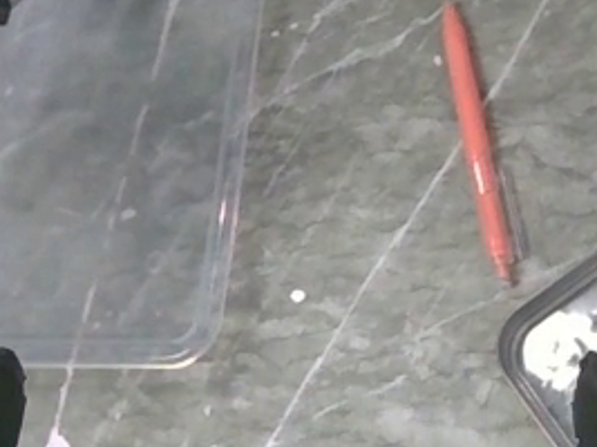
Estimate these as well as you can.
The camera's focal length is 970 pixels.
The surface at (365,387) further away than the surface at (269,126)?
Options: No | Yes
No
How far into the scene is the surface at (477,269), counting from the camera?
Options: 0.422 m | 0.271 m
0.422 m
Estimate the camera's range to the surface at (238,197).
Options: 0.487 m | 0.991 m
0.487 m
how far is it the surface at (269,126) to the surface at (238,197)
Options: 0.132 m | 0.040 m | 0.073 m | 0.022 m
0.040 m
What distance is the surface at (354,132) from the camera at?
Options: 0.471 m | 0.681 m
0.471 m
